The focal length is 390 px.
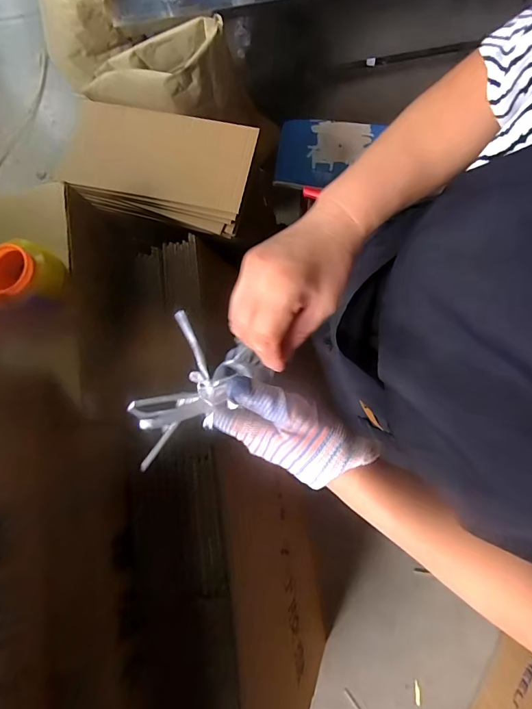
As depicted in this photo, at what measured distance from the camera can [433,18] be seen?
1.19m

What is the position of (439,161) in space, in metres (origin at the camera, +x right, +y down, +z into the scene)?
(0.135, -0.150, 0.274)

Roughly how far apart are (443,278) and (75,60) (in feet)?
5.40

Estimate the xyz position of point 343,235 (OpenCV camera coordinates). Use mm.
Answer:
(58, -88, 272)

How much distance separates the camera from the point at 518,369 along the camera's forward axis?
0.20m

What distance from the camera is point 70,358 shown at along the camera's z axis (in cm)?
70.9

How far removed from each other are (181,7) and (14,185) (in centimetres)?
97.7

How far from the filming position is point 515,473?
216 millimetres

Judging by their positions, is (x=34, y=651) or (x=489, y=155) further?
(x=34, y=651)

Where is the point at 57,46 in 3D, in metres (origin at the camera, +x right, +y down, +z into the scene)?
(-0.686, -1.033, 1.264)

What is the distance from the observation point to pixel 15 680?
0.54m

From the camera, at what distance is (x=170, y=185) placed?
920 millimetres

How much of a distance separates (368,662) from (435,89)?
144.6 cm

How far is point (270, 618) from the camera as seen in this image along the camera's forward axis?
92.4cm

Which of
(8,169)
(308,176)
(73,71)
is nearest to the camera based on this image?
(308,176)

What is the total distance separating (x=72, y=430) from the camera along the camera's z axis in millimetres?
698

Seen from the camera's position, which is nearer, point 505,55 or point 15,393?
point 505,55

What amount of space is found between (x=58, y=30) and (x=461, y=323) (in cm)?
162.1

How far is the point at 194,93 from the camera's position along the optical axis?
1.06m

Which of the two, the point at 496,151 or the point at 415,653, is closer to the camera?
the point at 496,151

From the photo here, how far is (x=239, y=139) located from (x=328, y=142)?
0.41 meters

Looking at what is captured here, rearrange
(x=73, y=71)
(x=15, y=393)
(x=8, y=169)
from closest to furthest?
(x=15, y=393) → (x=73, y=71) → (x=8, y=169)

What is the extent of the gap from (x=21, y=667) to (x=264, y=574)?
50.5cm
